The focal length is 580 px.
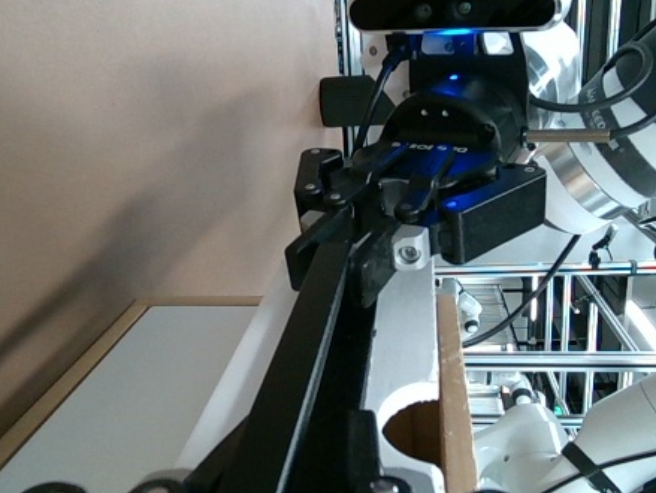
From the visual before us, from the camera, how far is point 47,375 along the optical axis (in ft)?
1.008

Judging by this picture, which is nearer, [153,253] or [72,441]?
[72,441]

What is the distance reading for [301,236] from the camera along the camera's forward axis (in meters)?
0.220

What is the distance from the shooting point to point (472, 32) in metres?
0.263

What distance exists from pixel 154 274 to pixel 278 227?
1.212 feet

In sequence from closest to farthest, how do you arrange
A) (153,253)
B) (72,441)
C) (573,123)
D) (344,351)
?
(344,351) → (72,441) → (573,123) → (153,253)

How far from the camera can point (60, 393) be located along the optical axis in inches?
12.12

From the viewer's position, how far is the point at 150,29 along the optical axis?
417 millimetres

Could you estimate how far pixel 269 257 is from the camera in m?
0.734

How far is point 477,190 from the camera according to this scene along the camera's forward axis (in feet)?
0.811

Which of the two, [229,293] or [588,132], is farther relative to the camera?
[229,293]

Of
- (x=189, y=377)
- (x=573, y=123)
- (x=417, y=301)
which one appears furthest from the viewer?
(x=573, y=123)

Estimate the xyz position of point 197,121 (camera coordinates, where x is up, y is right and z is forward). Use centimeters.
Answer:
(11.0, -11.4, 50.8)

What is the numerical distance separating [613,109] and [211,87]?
1.149 ft

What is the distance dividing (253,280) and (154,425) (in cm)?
39.2

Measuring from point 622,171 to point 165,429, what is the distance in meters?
0.319

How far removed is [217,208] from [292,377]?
0.425 metres

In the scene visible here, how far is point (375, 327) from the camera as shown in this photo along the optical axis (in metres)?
0.209

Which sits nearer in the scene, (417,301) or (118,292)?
(417,301)

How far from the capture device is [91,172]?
34.6 cm

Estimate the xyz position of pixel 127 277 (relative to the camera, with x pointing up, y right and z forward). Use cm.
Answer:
(-2.0, -13.3, 38.7)

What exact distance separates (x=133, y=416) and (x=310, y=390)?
17.7 cm

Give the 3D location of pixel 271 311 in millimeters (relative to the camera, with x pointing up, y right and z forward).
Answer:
(-24, -21, 218)
